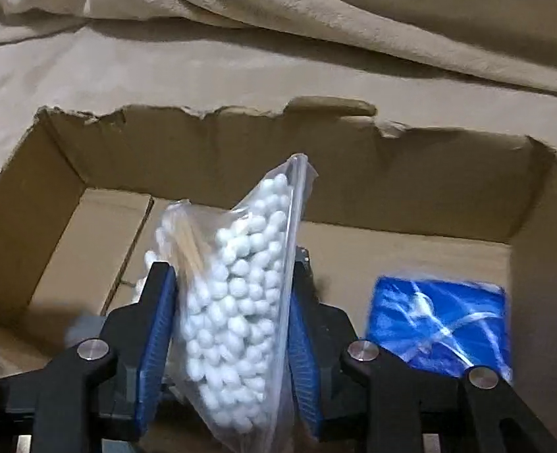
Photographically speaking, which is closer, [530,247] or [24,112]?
[530,247]

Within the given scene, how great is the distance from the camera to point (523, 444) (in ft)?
0.194

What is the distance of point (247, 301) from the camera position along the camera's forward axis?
113mm

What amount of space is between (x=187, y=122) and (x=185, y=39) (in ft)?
0.627

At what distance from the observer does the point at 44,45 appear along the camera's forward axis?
1.241 ft

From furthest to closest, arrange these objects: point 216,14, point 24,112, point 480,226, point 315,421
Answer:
1. point 24,112
2. point 216,14
3. point 480,226
4. point 315,421

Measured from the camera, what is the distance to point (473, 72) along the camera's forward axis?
0.763 ft

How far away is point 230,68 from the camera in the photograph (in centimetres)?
28.6

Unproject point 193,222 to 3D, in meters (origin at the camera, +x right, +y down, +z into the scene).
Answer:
(-0.028, -0.001, 0.133)

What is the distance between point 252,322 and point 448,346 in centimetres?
7.9

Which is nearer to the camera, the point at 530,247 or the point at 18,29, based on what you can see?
the point at 530,247

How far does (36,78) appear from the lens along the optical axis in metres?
0.341

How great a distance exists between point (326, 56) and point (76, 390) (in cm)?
26.8

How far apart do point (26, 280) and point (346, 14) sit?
0.261 metres

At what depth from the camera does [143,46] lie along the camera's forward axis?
1.073ft

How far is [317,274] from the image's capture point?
18.9 centimetres

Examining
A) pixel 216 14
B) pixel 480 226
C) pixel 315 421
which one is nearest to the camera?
pixel 315 421

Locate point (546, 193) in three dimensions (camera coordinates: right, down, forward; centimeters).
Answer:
(10.6, -0.9, 13.4)

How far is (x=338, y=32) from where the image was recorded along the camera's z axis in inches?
9.77

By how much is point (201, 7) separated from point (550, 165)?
0.278 meters

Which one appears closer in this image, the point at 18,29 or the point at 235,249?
the point at 235,249

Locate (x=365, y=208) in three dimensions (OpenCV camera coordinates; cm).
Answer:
(4.0, -0.8, 18.2)

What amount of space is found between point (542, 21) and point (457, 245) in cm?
15.6
